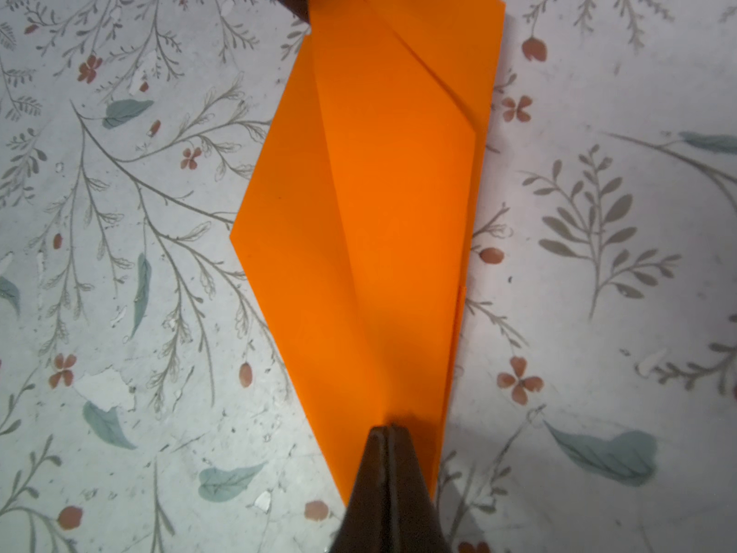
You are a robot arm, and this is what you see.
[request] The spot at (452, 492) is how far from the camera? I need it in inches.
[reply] Close to 3.7 in.
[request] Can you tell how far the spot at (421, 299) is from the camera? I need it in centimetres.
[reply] Around 10.4 cm.
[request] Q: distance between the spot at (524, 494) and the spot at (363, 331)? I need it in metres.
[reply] Best guess: 0.066 m.
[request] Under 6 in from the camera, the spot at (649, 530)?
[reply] Yes.
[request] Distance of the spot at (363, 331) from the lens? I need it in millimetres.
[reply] Close to 108 mm.
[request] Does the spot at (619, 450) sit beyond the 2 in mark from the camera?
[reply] Yes.
